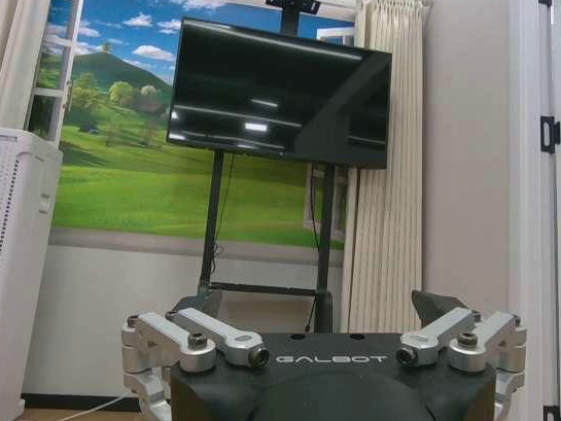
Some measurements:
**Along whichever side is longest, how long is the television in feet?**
3.2 ft.

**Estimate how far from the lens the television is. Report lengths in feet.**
5.8 ft.

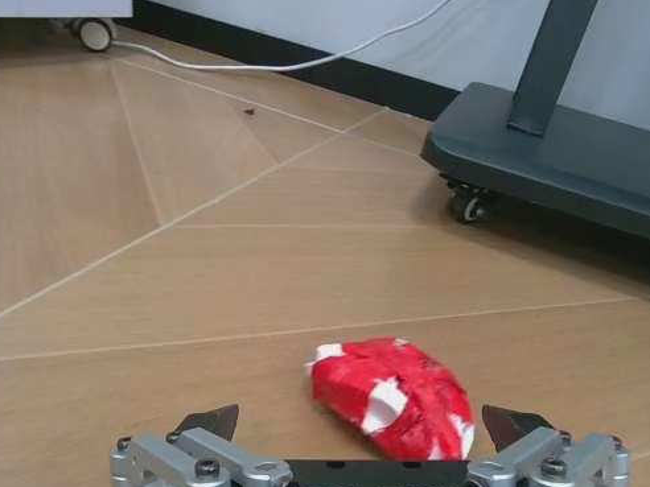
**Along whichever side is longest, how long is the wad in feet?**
0.3 ft.

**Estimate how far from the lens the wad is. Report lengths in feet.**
0.8 ft.

